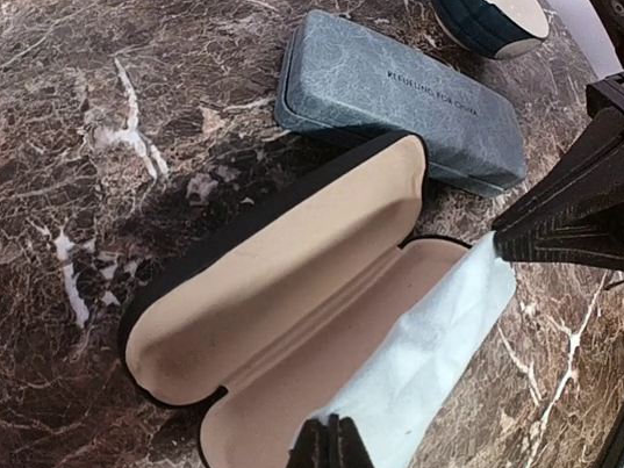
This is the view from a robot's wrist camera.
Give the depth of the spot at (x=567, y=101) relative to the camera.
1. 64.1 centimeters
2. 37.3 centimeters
2
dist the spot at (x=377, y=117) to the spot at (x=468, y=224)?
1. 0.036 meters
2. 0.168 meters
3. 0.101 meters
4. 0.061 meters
3
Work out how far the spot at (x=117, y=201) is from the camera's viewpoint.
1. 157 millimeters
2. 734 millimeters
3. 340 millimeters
1
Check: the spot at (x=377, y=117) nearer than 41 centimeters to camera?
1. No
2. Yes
2
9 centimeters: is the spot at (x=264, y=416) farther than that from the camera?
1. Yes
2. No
1
